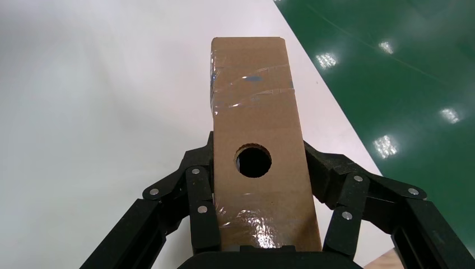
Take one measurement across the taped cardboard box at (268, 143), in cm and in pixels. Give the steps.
Physical size ~ 4.8 cm
Edge pixels: (213, 153), (302, 138)
Apparent size = sqrt((302 - 213)**2 + (153 - 138)**2) = 90 px
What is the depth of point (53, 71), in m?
0.348
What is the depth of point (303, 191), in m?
0.120
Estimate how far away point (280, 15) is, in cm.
46.0
